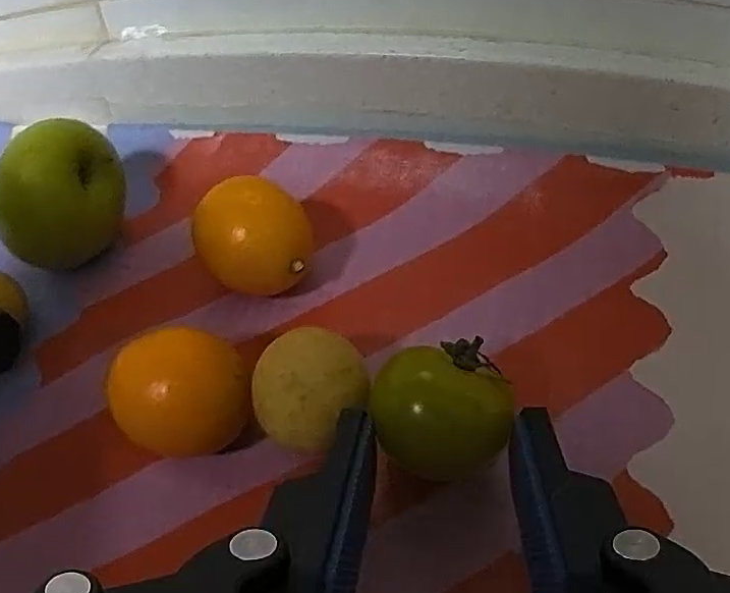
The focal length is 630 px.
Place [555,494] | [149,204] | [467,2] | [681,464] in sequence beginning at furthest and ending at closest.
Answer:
[149,204] > [467,2] > [681,464] > [555,494]

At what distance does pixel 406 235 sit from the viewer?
7.20 inches

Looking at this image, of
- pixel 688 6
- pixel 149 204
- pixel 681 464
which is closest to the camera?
pixel 681 464

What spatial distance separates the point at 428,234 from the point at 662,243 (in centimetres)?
6.9

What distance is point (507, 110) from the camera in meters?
0.18

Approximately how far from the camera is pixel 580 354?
5.92 inches

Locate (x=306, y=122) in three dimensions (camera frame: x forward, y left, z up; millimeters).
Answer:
(207, 20, 58)

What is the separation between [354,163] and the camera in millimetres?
199

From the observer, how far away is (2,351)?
6.21 inches

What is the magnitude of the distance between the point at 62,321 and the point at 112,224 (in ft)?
0.11

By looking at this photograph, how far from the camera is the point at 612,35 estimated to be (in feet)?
0.53

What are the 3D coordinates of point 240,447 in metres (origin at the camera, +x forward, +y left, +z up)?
(0.147, 0.030, -0.036)

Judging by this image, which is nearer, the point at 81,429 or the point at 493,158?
the point at 81,429

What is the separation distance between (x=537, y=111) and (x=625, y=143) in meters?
0.03

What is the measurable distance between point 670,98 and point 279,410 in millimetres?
136

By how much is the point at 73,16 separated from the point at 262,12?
0.292 ft

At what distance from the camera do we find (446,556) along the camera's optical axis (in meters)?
0.12

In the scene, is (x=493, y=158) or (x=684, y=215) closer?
(x=684, y=215)

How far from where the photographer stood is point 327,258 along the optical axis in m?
0.18

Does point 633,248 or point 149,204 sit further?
point 149,204

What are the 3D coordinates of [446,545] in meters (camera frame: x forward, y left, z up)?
(0.125, -0.016, -0.053)

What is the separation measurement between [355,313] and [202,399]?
53 mm

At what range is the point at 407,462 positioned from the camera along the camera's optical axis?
12.1cm
